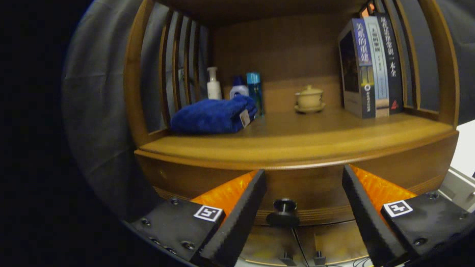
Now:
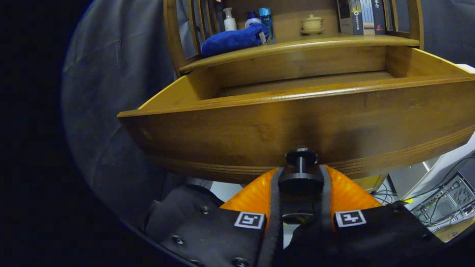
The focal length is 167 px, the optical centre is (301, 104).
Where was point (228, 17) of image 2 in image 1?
[212, 79]
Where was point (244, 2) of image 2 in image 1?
[233, 60]
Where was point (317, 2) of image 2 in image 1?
[317, 65]
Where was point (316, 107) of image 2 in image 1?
moved
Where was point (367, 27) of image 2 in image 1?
[381, 107]
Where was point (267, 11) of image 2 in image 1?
[256, 78]
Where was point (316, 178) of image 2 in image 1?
on the gripper
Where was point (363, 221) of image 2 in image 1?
on the gripper
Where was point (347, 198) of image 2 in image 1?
moved
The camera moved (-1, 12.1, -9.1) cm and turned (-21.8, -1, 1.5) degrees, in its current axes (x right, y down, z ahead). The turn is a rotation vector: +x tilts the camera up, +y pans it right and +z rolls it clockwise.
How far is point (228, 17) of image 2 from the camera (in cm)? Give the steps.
Match in image 1: (212, 79)
Lens distortion: too large to triangulate
Depth by eye ≈ 52.9 cm
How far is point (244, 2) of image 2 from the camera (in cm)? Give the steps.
Match in image 1: (233, 60)
Lens distortion: too large to triangulate
Depth by eye ≈ 54.1 cm
